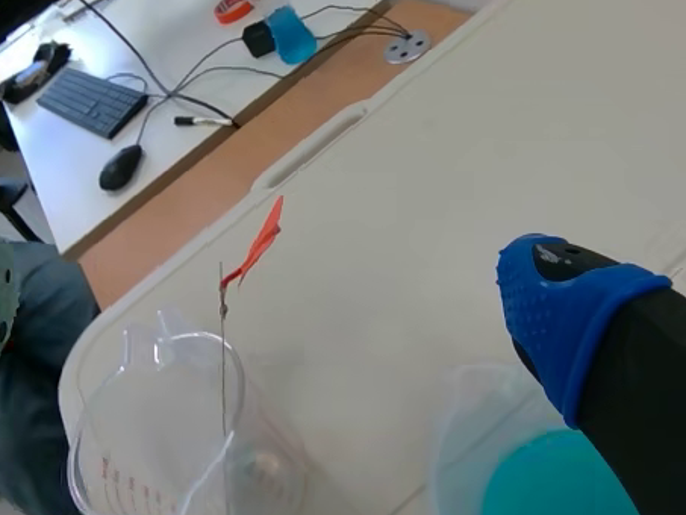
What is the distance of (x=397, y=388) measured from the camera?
337mm

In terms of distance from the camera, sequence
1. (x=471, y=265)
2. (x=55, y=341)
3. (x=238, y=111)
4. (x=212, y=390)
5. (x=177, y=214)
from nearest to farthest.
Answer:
(x=212, y=390), (x=471, y=265), (x=177, y=214), (x=238, y=111), (x=55, y=341)

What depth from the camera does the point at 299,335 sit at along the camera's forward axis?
1.255ft

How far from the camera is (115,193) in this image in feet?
3.145

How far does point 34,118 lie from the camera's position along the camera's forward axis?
128.3cm

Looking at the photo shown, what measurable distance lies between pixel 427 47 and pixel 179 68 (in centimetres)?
51.8

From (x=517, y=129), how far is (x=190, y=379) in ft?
0.900

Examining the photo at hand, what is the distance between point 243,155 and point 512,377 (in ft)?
2.186

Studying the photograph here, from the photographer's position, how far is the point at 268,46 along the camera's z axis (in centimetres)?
101.6

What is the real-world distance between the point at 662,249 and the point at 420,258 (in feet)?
0.446

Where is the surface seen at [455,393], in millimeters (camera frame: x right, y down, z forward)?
(60, 73, 324)

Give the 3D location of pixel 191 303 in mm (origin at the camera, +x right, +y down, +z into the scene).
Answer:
(-111, 34, 430)

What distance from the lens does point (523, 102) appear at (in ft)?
1.408

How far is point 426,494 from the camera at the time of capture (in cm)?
29.9

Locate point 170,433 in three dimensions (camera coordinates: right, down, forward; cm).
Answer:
(-9.2, 9.4, 31.2)

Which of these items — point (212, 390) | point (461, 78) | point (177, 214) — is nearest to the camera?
point (212, 390)

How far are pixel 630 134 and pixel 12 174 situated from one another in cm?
292.9

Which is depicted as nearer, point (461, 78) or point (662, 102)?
point (662, 102)

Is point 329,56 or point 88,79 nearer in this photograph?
point 329,56

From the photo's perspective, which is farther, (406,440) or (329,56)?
(329,56)

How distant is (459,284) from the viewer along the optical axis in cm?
36.2

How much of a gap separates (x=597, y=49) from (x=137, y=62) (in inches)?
41.44

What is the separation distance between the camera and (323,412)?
0.346 m
